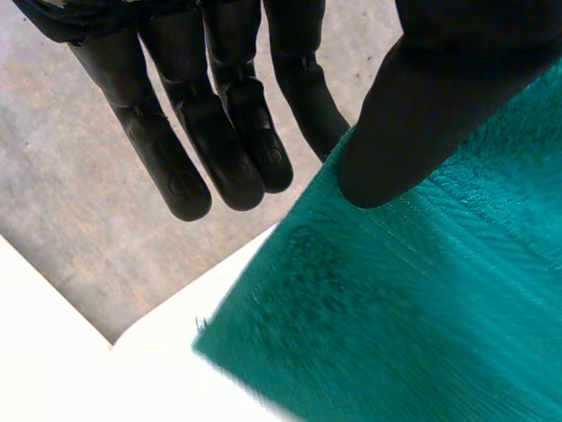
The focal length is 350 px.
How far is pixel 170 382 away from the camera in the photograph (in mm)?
429

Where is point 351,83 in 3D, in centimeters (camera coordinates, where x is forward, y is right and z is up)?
(66.0, 13.4, 25.1)

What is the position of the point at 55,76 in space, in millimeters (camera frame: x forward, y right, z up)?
(520, -344, 209)

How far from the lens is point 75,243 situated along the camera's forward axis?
1.903 feet

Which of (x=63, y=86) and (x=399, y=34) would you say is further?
(x=399, y=34)

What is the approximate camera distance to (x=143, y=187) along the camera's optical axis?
0.59 meters

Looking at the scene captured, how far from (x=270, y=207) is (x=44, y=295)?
407 millimetres

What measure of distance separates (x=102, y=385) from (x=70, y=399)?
4.1 cm

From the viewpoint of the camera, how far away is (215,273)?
62.7 centimetres

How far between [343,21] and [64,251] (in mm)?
636

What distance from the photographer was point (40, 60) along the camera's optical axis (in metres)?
0.51

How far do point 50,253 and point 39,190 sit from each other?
108mm

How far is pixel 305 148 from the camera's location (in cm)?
66.0

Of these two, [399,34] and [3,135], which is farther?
[399,34]

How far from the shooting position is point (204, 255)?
2.125 feet

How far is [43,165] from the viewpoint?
1.773ft

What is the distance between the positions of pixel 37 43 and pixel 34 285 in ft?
1.23

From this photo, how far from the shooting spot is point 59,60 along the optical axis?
0.52m

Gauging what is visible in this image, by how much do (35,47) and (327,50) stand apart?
1.541 ft

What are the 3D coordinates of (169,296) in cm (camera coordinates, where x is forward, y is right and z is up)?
(64.3, -21.1, -15.5)
